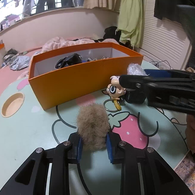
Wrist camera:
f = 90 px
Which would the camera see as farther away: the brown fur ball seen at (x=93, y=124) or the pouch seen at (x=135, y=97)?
pouch
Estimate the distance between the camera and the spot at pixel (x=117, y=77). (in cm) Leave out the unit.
15.6
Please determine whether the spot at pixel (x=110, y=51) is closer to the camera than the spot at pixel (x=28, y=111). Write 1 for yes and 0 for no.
0
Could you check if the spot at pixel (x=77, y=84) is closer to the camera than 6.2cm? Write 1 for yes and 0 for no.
0
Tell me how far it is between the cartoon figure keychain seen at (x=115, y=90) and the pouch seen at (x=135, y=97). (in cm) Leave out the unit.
4.0
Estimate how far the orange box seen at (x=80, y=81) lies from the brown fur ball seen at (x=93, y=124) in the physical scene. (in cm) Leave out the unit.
7.6
